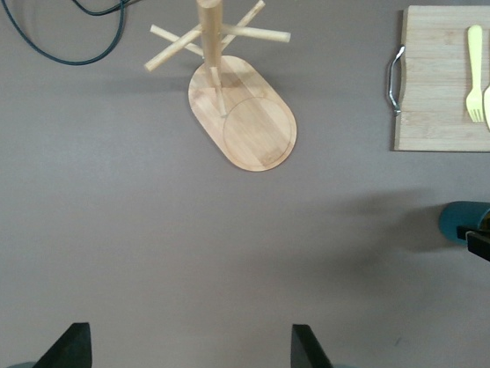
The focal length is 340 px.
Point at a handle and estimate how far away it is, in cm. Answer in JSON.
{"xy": [474, 33], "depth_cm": 56.5}
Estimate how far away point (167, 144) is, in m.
0.61
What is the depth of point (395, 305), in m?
0.64
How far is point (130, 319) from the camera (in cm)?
64.7
